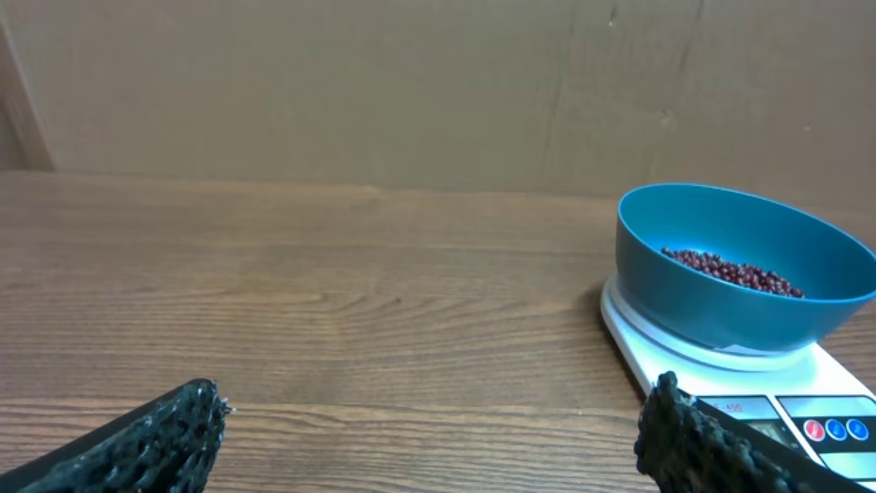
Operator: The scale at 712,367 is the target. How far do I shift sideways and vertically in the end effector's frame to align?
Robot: Right 191 mm / down 139 mm.
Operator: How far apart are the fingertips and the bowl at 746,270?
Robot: About 378 mm.
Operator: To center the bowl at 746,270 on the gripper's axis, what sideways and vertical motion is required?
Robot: Right 258 mm / down 108 mm.
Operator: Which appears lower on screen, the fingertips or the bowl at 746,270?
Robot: The fingertips.
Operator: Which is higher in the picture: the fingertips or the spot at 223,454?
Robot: The fingertips.
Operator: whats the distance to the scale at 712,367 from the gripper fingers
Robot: About 291 mm.
